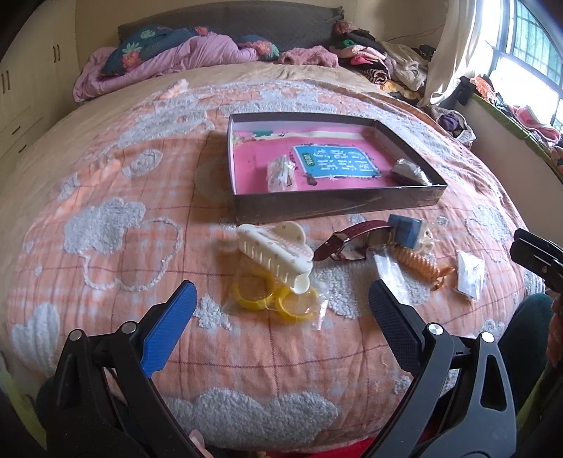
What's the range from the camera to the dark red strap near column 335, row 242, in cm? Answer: Approx. 18.2cm
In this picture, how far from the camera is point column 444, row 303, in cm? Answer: Approx. 17.7cm
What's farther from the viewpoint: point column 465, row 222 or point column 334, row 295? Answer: Point column 465, row 222
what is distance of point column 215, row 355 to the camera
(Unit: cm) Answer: Approx. 14.2cm
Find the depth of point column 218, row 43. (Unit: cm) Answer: Approx. 100.4cm
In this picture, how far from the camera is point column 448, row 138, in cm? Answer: Approx. 50.5cm
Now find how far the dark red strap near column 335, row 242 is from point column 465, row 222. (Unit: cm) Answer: Approx. 25.6cm
